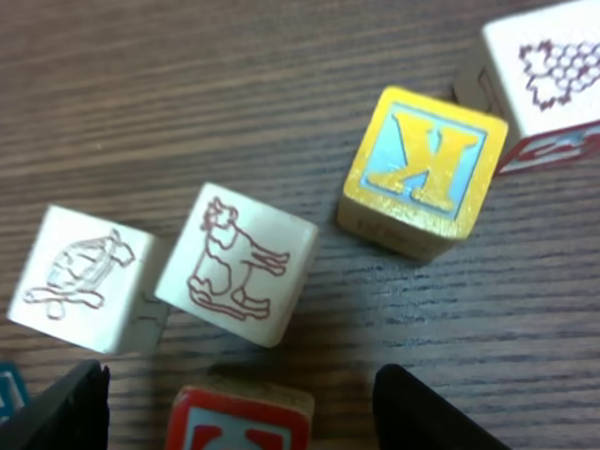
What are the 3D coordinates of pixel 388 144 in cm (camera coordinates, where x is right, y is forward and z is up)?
(2.0, 10.3, 1.8)

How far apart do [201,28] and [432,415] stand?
0.450ft

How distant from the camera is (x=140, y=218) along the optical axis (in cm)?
13.4

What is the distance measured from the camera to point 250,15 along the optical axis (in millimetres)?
150

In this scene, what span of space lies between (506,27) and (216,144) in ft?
0.275

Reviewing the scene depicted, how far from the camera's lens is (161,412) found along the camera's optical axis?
0.396 feet

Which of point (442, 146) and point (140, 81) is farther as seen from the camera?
point (140, 81)

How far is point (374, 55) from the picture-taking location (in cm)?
14.3

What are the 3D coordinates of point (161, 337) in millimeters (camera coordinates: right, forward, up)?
(-41, 125, -33)

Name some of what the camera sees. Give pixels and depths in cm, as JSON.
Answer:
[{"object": "line-drawing cube", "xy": [82, 278], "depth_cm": 10.0}, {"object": "animal cube", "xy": [235, 266], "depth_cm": 9.9}, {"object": "red-lettered cube", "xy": [235, 437], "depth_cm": 9.0}, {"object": "yellow-faced cube", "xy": [424, 163], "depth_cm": 10.2}]

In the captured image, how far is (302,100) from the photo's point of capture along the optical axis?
5.53 inches

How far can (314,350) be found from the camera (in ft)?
0.403

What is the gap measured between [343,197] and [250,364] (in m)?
0.056

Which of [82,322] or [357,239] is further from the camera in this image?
[357,239]

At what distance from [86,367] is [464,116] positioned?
0.097 meters

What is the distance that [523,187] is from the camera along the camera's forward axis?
131mm

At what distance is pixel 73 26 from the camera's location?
153mm

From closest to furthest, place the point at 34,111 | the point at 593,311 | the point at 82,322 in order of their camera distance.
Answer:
the point at 82,322 → the point at 593,311 → the point at 34,111
